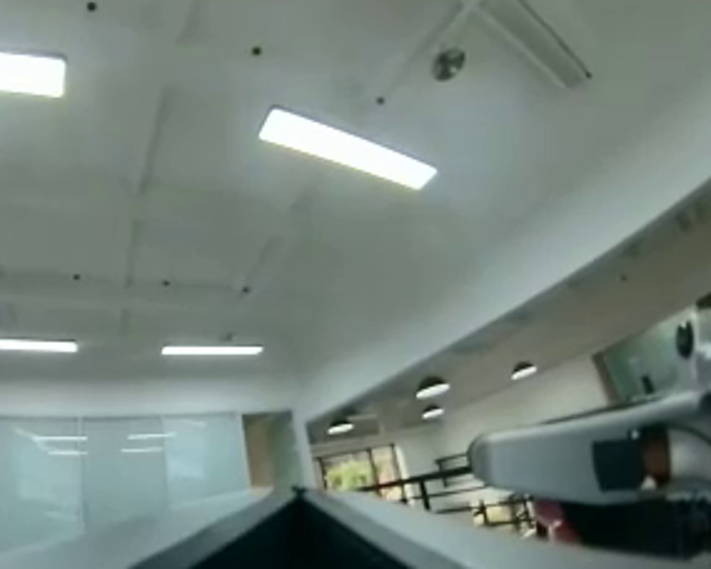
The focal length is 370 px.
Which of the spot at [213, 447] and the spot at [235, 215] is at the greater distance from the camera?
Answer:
spot at [213, 447]
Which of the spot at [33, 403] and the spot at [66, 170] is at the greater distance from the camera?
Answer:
spot at [33, 403]
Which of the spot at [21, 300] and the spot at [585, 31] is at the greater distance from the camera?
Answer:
spot at [21, 300]
